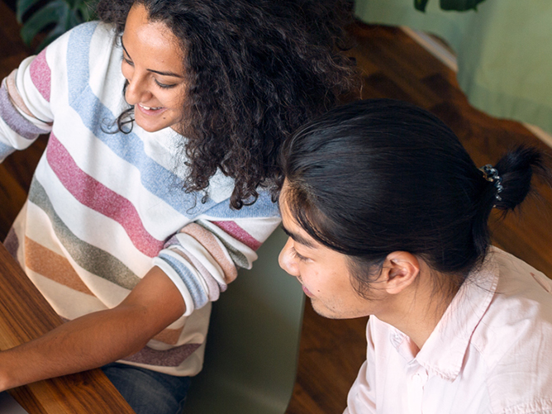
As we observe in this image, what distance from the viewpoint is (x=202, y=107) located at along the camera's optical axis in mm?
1390

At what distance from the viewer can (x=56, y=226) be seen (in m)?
1.64

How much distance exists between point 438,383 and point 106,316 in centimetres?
48

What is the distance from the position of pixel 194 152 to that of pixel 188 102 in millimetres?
75

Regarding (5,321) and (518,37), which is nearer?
(5,321)

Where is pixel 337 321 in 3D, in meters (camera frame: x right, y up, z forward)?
(0.16, -0.31, 2.53)

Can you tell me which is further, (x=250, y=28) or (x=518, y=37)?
(x=518, y=37)

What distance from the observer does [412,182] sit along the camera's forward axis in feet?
3.53

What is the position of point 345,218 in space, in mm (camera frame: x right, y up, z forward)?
(78, -14, 1093)

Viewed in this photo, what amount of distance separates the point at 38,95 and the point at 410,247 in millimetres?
766

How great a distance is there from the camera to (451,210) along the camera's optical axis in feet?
3.61

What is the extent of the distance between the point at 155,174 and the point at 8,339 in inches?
14.6

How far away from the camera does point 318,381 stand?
2367mm

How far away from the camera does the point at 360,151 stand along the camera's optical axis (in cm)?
108

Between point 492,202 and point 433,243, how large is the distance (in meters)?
0.09

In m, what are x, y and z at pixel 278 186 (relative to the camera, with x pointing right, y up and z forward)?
(0.00, 0.03, 1.39)

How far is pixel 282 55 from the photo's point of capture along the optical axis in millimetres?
1376

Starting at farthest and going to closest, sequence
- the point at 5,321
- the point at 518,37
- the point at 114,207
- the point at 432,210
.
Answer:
the point at 518,37, the point at 114,207, the point at 5,321, the point at 432,210

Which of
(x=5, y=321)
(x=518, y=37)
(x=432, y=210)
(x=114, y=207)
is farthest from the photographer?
(x=518, y=37)

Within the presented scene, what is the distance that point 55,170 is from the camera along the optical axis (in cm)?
160

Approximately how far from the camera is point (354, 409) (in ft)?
4.63

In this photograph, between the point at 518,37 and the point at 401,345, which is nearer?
the point at 401,345

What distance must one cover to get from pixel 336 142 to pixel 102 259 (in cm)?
65
